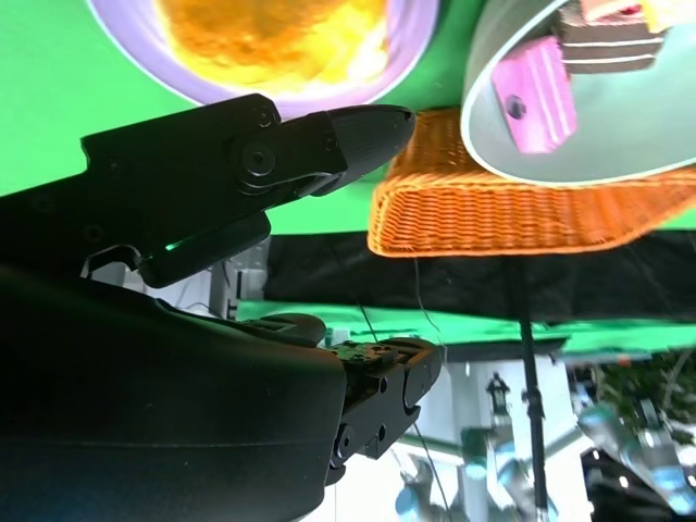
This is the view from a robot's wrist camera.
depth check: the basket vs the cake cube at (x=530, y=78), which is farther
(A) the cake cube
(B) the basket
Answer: B
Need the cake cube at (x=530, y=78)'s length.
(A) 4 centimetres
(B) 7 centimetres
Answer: B
